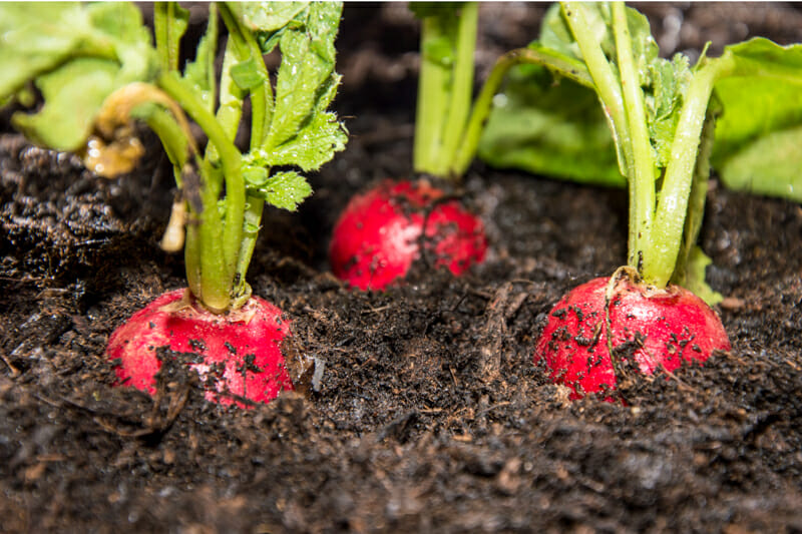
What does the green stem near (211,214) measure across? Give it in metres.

0.006

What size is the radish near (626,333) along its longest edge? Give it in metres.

0.029

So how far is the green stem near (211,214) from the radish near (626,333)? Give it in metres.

0.068

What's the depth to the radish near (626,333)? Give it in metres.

0.146

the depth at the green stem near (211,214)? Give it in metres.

0.137

